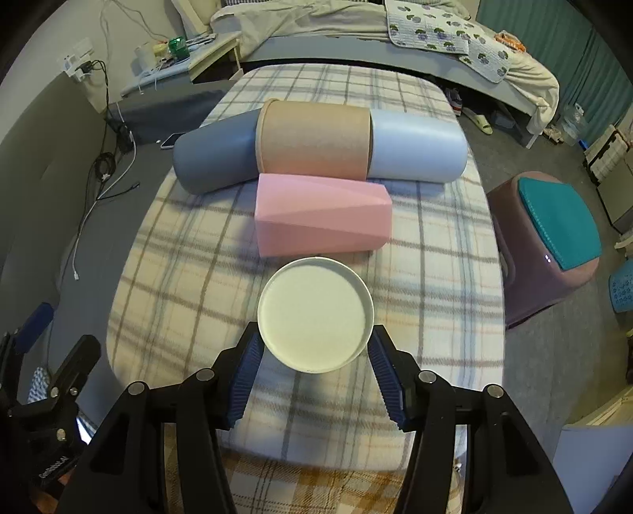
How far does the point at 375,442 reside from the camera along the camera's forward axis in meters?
0.146

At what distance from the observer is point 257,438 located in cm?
14.9

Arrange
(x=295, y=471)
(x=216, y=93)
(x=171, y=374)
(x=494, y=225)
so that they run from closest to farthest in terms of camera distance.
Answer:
(x=295, y=471)
(x=171, y=374)
(x=494, y=225)
(x=216, y=93)

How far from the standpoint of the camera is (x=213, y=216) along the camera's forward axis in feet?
0.745

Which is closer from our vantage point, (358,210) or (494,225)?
(358,210)

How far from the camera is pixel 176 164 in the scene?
187 mm

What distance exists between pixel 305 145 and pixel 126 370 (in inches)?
10.22

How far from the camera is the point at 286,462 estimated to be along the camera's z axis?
0.142 m

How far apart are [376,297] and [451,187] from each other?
0.526 feet

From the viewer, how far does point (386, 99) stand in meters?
0.309

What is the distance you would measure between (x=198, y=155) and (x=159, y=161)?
0.537 meters

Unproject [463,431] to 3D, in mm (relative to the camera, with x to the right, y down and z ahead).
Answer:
(125, 141, 143)

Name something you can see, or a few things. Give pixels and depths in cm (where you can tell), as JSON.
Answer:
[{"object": "purple stool", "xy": [527, 270]}, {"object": "grey cup", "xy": [214, 160], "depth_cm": 19.2}, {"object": "tan cup", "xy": [315, 138], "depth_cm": 16.8}, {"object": "pink faceted cup", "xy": [323, 216], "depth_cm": 16.2}, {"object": "white paper cup", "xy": [315, 314], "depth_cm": 10.7}, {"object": "plaid table", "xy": [190, 253], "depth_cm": 21.2}]

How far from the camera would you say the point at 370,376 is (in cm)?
16.8

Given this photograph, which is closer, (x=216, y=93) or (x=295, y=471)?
(x=295, y=471)

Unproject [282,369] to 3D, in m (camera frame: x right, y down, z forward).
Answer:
(-0.026, 0.078, 0.172)

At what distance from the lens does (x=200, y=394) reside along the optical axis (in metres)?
0.063

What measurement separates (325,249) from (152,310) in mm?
171
